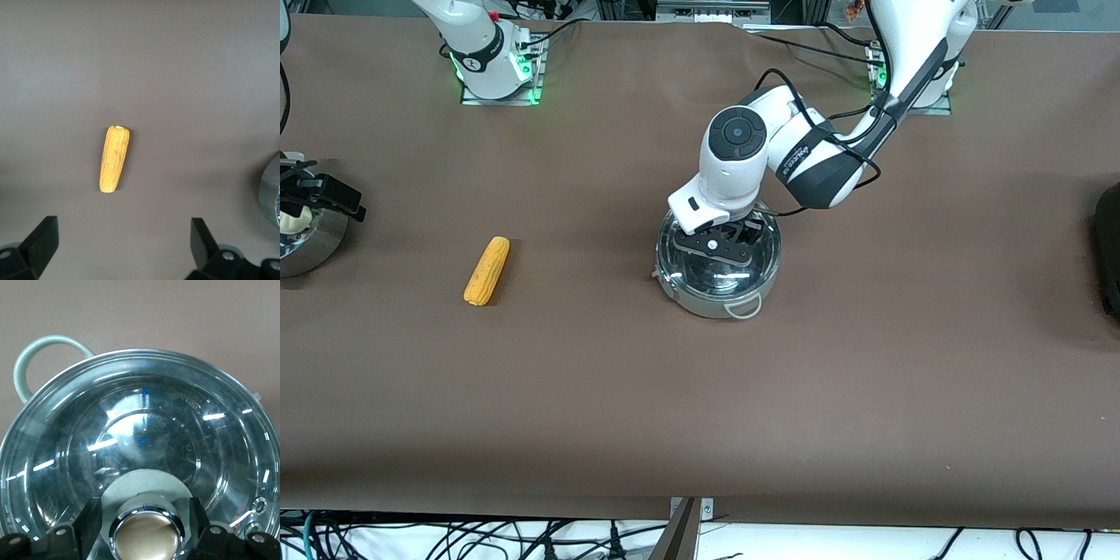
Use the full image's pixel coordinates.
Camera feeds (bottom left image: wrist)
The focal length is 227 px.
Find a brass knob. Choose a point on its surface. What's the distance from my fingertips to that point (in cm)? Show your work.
Where the fingertips would meet: pixel (144, 508), depth ≈ 16.4 cm
Brass knob: pixel (146, 537), depth ≈ 12.9 cm
Forward = object depth - fingertip depth = 12.9 - 16.4 = -3.5 cm
Right of the fingertips ≈ 0.3 cm
Down from the fingertips ≈ 0.4 cm
Straight-line distance = √(forward² + right² + down²) = √((-3.5)² + 0.3² + 0.4²) = 3.5 cm
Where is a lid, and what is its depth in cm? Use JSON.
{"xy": [163, 425], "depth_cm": 21.1}
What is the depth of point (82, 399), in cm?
18.4
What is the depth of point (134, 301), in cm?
29.5
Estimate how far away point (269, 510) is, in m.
0.185
